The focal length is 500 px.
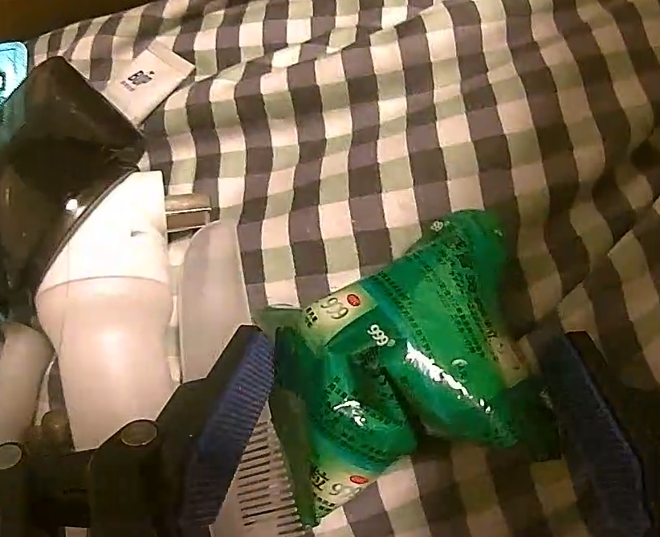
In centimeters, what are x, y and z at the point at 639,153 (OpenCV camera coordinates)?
(9.3, -3.4, 12.7)

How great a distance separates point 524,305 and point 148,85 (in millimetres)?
148

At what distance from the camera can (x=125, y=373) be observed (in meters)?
0.12

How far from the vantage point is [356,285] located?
117 millimetres

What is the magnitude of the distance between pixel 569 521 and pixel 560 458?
1.8cm

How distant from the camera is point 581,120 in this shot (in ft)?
0.43

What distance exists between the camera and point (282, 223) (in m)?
0.15

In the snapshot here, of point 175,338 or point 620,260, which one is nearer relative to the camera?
point 620,260

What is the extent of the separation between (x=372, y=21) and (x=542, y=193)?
91mm

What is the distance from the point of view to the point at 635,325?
0.341ft

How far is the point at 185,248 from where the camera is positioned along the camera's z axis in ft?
0.49

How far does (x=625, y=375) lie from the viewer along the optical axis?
0.10 meters

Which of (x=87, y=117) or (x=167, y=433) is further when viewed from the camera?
(x=87, y=117)

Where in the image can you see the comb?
(287, 535)

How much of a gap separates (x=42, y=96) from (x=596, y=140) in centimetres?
16.6

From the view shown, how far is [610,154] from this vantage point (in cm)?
12.6

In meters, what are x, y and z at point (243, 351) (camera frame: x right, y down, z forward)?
(-0.019, 0.018, 0.105)

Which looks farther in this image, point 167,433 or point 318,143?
point 318,143

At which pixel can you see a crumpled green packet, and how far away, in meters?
[424, 366], 0.108 meters
